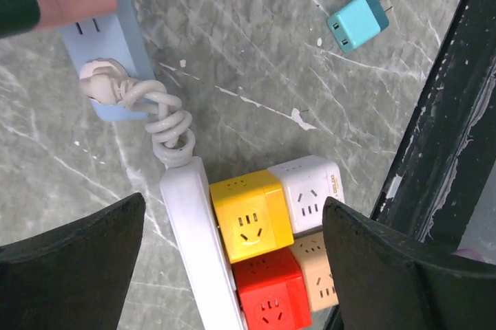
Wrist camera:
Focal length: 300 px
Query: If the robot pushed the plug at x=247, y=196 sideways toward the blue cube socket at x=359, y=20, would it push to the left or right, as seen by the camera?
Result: Right
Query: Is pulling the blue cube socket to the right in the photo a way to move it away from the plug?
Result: Yes
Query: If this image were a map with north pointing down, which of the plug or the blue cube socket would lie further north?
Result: The plug
